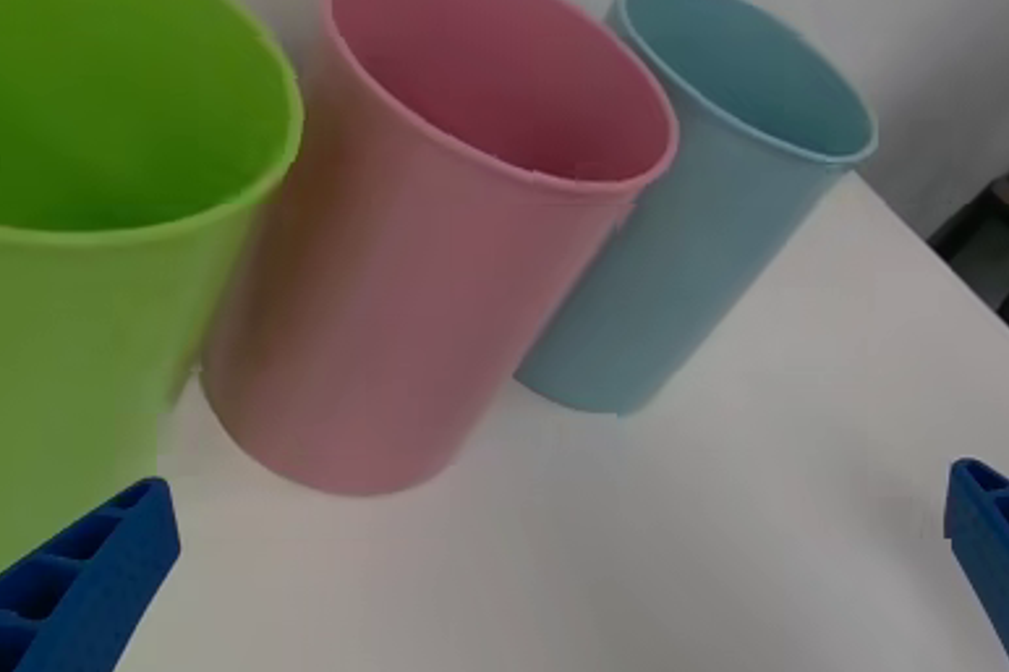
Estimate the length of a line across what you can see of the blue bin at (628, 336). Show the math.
True span ≈ 23.0 cm
Edge pixels: (665, 382), (760, 9)
Span in pixels = √((760 - 665)² + (382 - 9)²) = 385 px
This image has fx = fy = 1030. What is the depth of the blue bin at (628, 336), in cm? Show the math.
Distance from the camera = focal length · true span / span in pixels = 1030 · 23.0 / 385 = 61.5 cm
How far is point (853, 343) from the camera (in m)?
0.811
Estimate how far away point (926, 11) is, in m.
0.964
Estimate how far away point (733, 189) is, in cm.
50.7
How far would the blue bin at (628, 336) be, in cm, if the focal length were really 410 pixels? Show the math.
Distance from the camera = focal length · true span / span in pixels = 410 · 23.0 / 385 = 24.5 cm
